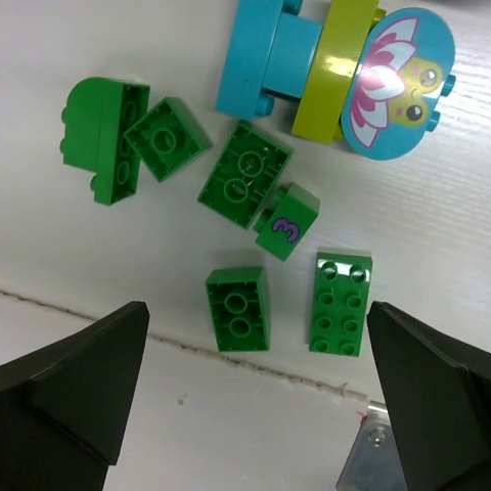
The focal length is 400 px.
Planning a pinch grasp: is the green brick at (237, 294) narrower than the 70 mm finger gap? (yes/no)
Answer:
yes
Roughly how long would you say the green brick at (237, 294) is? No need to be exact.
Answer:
About 51 mm.
